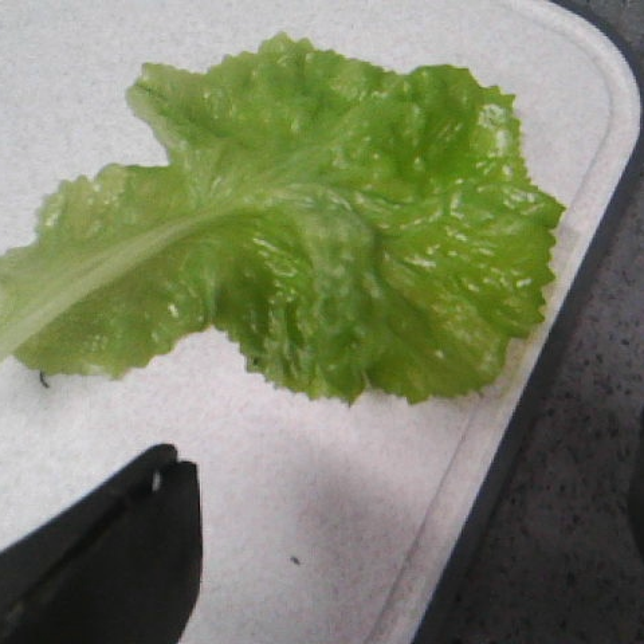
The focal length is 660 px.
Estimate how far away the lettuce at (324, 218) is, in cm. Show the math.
Real size ≈ 13.7 cm
Opposite edges: (43, 206), (550, 228)
Size in the image = √((550 - 43)² + (228 - 206)²) = 507 px
Distance from the camera = focal length · real size / size in the image = 660 · 13.7 / 507 = 17.8 cm
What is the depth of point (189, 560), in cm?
11.2
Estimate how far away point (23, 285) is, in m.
0.16
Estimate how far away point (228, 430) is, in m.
0.18
